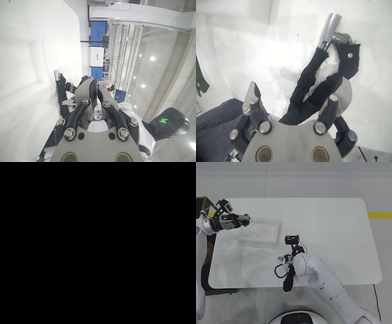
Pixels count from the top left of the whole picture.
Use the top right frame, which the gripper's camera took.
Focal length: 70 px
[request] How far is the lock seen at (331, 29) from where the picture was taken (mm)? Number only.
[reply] 98
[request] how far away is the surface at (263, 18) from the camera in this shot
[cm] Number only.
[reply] 12.0
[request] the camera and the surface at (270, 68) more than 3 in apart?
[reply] Yes
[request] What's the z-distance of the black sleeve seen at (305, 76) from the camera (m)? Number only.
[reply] 0.129
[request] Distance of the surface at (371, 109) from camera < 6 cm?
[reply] No
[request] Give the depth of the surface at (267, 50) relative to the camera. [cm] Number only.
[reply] 15.8
